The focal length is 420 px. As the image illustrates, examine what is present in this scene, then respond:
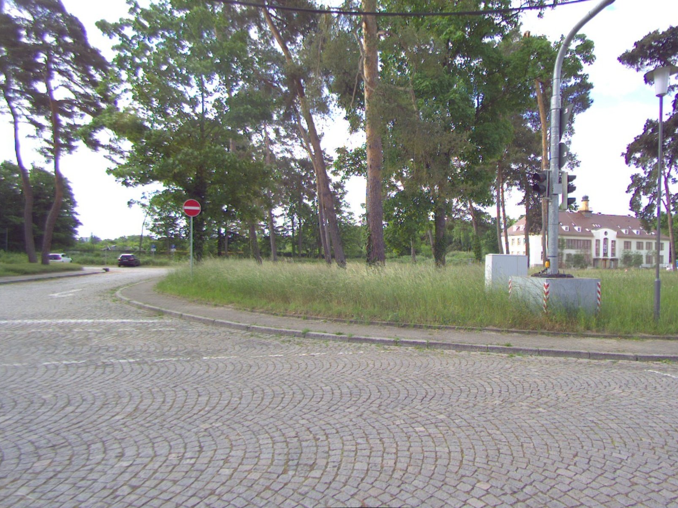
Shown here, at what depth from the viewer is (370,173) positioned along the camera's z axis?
14.6m

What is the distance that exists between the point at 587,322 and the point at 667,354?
177 cm

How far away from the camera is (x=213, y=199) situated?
19789 millimetres

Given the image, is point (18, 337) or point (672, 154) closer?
point (18, 337)

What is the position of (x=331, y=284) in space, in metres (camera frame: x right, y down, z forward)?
(-0.19, 0.77, 10.96)

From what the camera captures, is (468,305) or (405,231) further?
(405,231)

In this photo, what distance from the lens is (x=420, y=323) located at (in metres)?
9.08

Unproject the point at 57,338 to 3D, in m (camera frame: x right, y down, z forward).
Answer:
(-5.00, 1.46, 7.80)

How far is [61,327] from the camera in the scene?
9.04m

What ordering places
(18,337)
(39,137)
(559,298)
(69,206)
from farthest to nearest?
(69,206)
(39,137)
(559,298)
(18,337)

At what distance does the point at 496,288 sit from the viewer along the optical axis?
387 inches

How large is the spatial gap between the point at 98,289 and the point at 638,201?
70999mm

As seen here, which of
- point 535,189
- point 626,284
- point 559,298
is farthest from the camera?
point 626,284

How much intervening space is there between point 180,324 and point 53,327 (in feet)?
7.80

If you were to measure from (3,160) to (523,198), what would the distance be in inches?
3535

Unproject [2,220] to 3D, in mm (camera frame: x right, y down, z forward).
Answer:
(-57795, -5586, 76334)

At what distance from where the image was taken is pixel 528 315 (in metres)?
8.61

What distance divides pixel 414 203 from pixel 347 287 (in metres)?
11.1

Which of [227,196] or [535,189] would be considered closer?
[535,189]

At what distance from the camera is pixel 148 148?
18563 millimetres

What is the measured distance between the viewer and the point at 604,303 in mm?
8829

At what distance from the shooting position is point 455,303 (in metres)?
9.70

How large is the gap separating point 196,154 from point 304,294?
8.77m
